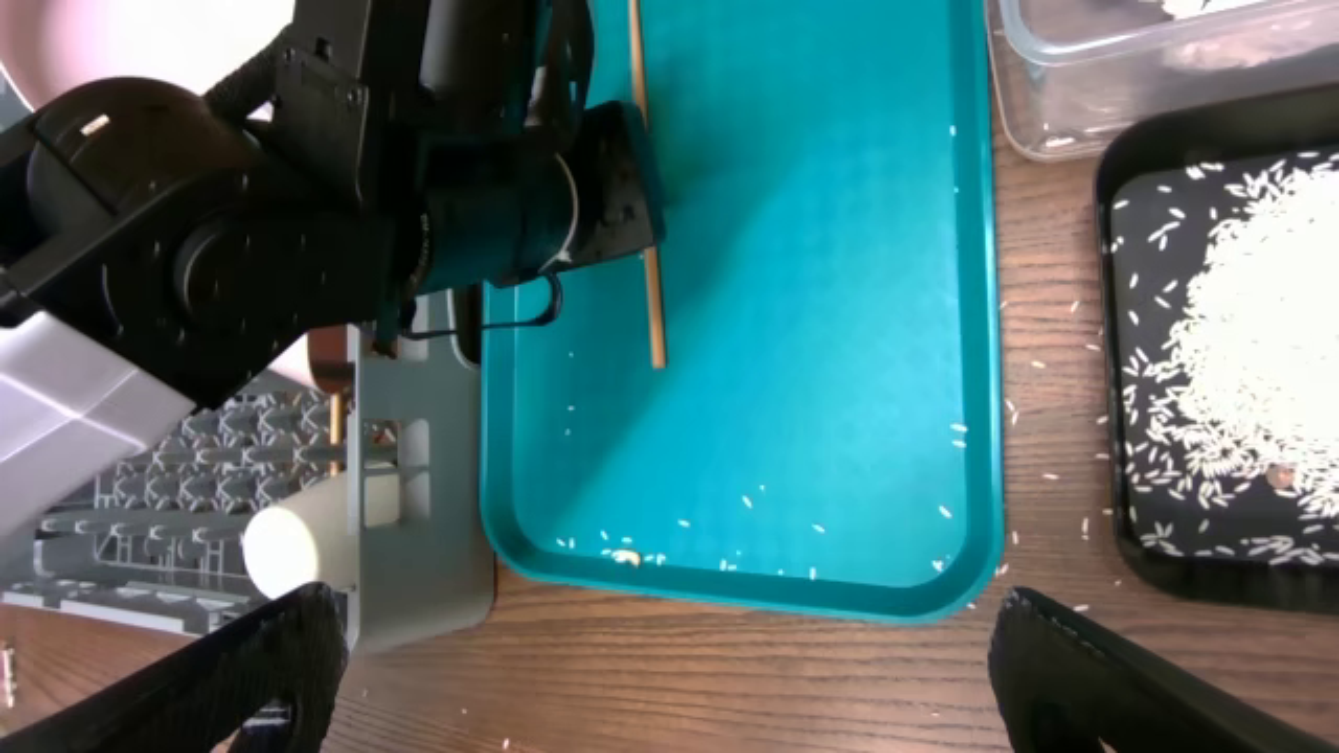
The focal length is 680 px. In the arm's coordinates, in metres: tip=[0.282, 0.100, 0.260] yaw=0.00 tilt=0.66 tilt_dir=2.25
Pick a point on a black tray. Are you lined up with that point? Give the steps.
Black tray: at (1247, 128)
Spot straight below the gripper: (902, 479)
Offset right in the image ≈ 0.136 m
Offset up in the image ≈ 0.145 m
Image right, in the arm's axes = (cos(yaw), sin(yaw)) = (cos(0.00), sin(0.00)) = (1.000, 0.000)
Image up, in the arm's axes = (-sin(yaw), cos(yaw)) = (0.000, 1.000)
Move = offset right × image right + offset up × image up = 0.136 × (1.000, 0.000) + 0.145 × (0.000, 1.000) = (0.136, 0.145) m
Goal = tip + move = (0.282, 0.100) + (0.136, 0.145) = (0.418, 0.245) m
Length of the move = √(0.136² + 0.145²) = 0.199 m
Lined up (within 0.02 m)? 0.199 ≥ 0.02, so no
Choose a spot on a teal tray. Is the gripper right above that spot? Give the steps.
Teal tray: at (764, 463)
Spot straight below the gripper: (902, 479)
Offset right in the image ≈ -0.070 m
Offset up in the image ≈ 0.006 m
Image right, in the arm's axes = (cos(yaw), sin(yaw)) = (cos(0.00), sin(0.00)) = (1.000, 0.000)
Image up, in the arm's axes = (-sin(yaw), cos(yaw)) = (0.000, 1.000)
Move = offset right × image right + offset up × image up = -0.070 × (1.000, 0.000) + 0.006 × (0.000, 1.000) = (-0.070, 0.006) m
Goal = tip + move = (0.282, 0.100) + (-0.070, 0.006) = (0.212, 0.106) m
Length of the move = √((-0.070)² + 0.006²) = 0.070 m
Lined up (within 0.02 m)? 0.070 ≥ 0.02, so no
